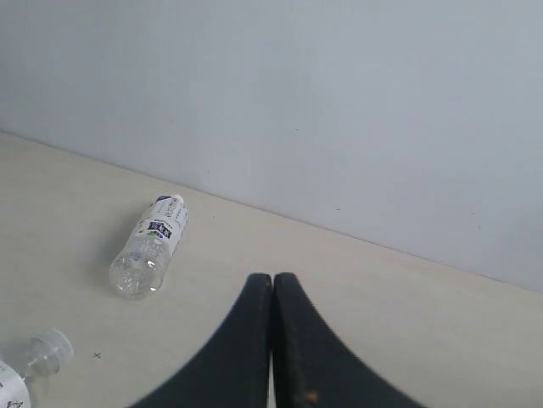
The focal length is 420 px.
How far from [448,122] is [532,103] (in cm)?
9.7

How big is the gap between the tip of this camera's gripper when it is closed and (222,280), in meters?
0.457

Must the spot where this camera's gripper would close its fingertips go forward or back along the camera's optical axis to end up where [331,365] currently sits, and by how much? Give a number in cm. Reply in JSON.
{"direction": "back", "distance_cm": 4.7}

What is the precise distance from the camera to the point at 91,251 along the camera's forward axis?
0.587m

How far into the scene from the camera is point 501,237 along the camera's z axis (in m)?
0.619

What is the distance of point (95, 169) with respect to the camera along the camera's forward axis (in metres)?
0.787

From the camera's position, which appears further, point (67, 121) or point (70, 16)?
point (67, 121)

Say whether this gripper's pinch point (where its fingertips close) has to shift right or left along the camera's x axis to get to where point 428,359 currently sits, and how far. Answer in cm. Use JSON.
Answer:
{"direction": "right", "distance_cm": 18.4}

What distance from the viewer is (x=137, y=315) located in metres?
0.495

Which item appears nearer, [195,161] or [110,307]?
[110,307]

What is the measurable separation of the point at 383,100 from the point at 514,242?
286 millimetres

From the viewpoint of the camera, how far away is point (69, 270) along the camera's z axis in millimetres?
550

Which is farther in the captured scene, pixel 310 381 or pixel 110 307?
pixel 110 307

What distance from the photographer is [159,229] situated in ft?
1.826

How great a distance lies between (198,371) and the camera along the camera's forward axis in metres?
0.070

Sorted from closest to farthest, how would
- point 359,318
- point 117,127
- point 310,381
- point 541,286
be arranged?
point 310,381, point 359,318, point 541,286, point 117,127

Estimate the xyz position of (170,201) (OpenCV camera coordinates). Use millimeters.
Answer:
(-149, 22, 626)

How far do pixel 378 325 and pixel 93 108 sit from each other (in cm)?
59.7

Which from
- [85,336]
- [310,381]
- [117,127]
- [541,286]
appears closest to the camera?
[310,381]

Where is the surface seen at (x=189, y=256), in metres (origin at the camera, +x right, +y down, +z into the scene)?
(-0.116, 0.098, 0.598)

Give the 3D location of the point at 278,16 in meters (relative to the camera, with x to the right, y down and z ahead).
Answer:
(0.011, -0.231, 0.570)

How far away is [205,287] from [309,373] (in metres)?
0.497

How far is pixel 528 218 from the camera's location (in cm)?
59.3

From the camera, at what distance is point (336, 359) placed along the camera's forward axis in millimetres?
75

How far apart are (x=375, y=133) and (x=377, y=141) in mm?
12

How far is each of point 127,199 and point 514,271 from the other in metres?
0.625

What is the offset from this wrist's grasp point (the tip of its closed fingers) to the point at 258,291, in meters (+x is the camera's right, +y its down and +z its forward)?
(-0.002, -0.006, -0.017)
